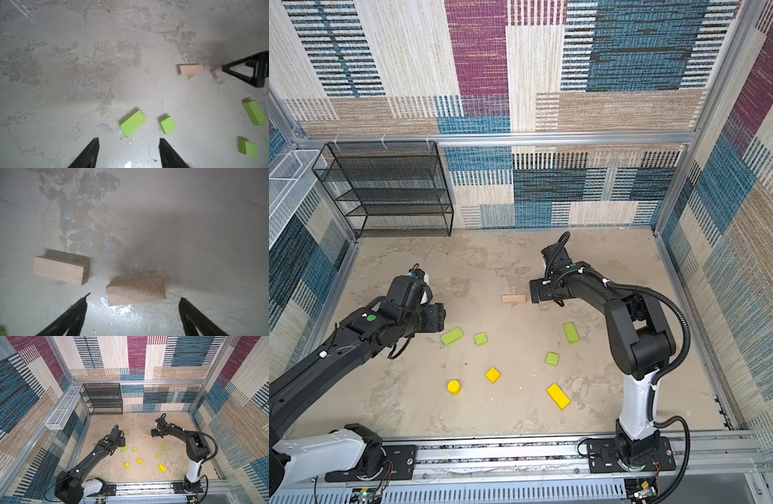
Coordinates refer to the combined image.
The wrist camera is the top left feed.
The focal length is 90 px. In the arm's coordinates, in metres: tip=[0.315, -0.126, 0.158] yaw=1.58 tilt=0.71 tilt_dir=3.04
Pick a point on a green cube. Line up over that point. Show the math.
Green cube: pixel (167, 125)
Going straight down, the gripper lands at: (122, 117)
Offset right in the image ≈ 0.109 m
Offset up in the image ≈ -0.016 m
Image right, in the arm's axes = (cos(yaw), sin(yaw)) = (cos(1.58), sin(1.58)) = (-0.009, 1.000)
Image up, in the arm's axes = (-sin(yaw), cos(yaw)) = (-1.000, -0.009)
Move = offset right * image right + offset up * image up = 0.109 * (-0.009, 1.000) + (-0.016) * (-1.000, -0.009) = (0.015, 0.109) m
New position = tip + move = (0.315, -0.126) + (0.015, 0.109) = (0.330, -0.017) m
Length of the move = sqrt(0.015^2 + 0.109^2) = 0.110 m
Lined up already (within 0.02 m)? 0.110 >= 0.02, so no
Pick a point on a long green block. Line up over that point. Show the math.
Long green block: pixel (132, 123)
Going straight down, the gripper lands at: (122, 117)
Offset right in the image ≈ 0.024 m
Offset up in the image ≈ -0.010 m
Image right, in the arm's axes = (cos(yaw), sin(yaw)) = (cos(1.58), sin(1.58)) = (-0.009, 1.000)
Image up, in the arm's axes = (-sin(yaw), cos(yaw)) = (-1.000, -0.009)
Move = offset right * image right + offset up * image up = 0.024 * (-0.009, 1.000) + (-0.010) * (-1.000, -0.009) = (0.010, 0.024) m
New position = tip + move = (0.315, -0.126) + (0.010, 0.024) = (0.325, -0.102) m
Length of the move = sqrt(0.010^2 + 0.024^2) = 0.026 m
Lined up already (within 0.02 m)? 0.026 >= 0.02, so no
